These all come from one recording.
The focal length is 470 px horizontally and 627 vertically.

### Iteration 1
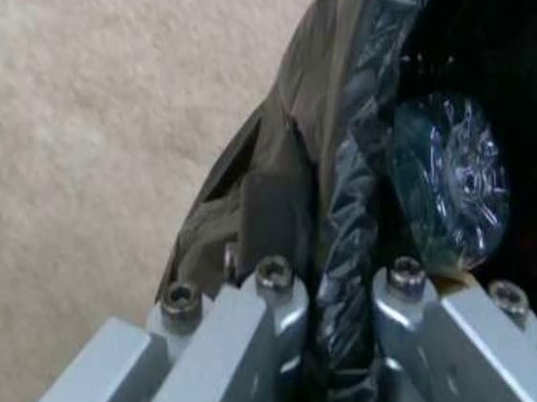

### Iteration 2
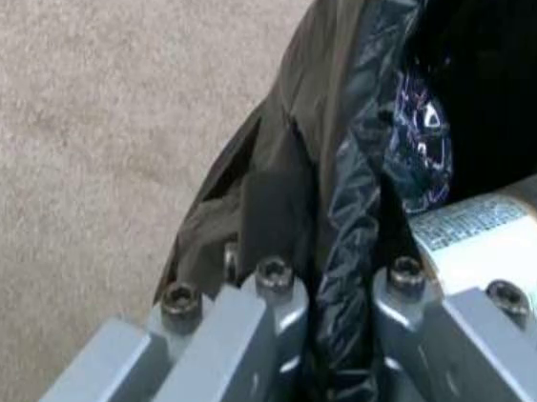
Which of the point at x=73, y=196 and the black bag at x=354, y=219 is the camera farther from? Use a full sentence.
Between the point at x=73, y=196 and the black bag at x=354, y=219, the object deeper in the scene is the point at x=73, y=196.
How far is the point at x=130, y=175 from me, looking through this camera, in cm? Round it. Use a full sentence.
The camera's distance to the point at x=130, y=175 comes out to 51 cm.
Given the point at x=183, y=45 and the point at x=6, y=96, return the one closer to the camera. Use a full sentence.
Of the point at x=183, y=45 and the point at x=6, y=96, nearest the camera position is the point at x=6, y=96.
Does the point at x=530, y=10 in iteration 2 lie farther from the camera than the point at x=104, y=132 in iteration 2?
no
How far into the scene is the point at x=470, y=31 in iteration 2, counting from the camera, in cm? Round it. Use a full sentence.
Looking through the camera, the point at x=470, y=31 in iteration 2 is about 17 cm away.
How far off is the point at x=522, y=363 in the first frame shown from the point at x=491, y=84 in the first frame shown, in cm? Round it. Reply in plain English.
Straight-line distance, the point at x=491, y=84 in the first frame shown to the point at x=522, y=363 in the first frame shown: 14 cm.
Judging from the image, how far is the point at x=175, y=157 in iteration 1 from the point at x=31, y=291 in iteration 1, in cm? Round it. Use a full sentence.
The straight-line distance between the point at x=175, y=157 in iteration 1 and the point at x=31, y=291 in iteration 1 is 18 cm.
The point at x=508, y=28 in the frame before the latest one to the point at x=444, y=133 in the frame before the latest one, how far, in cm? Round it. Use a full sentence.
Measured in 3D, the distance from the point at x=508, y=28 in the frame before the latest one to the point at x=444, y=133 in the frame before the latest one is 4 cm.
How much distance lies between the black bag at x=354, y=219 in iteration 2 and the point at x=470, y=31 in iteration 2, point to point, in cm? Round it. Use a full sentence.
distance from the black bag at x=354, y=219 in iteration 2 to the point at x=470, y=31 in iteration 2 is roughly 11 cm
